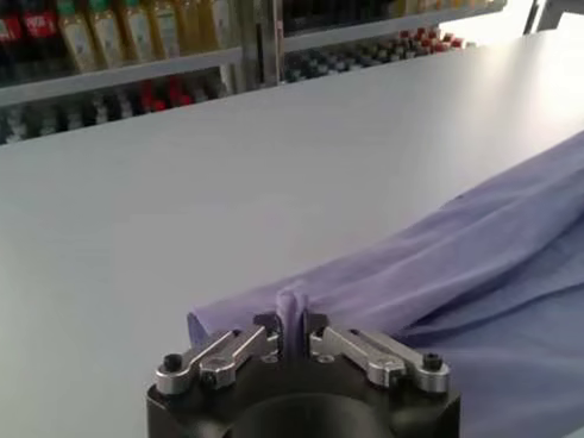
Can you tell me whether the surface at (444, 280) or the surface at (57, 415) is closer to the camera?
Answer: The surface at (57, 415)
How far is the surface at (375, 267) from me, looking through this camera (m)?
Answer: 0.302 meters
How far are the surface at (16, 127) and the surface at (278, 49) from each other (m)?
Answer: 0.735 meters
What is the true 3D distance from the surface at (375, 267) to the surface at (444, 280) (m)?
Answer: 0.049 meters
is the camera less than 0.8 meters away from the surface at (278, 49)
Answer: No
In this photo, does the surface at (16, 127) lie less than 0.8 meters from the point the shot was taken from?
Answer: No
Give an estimate of the distance between the surface at (174, 139) and the surface at (57, 415). In m, please.
Answer: 0.354 meters
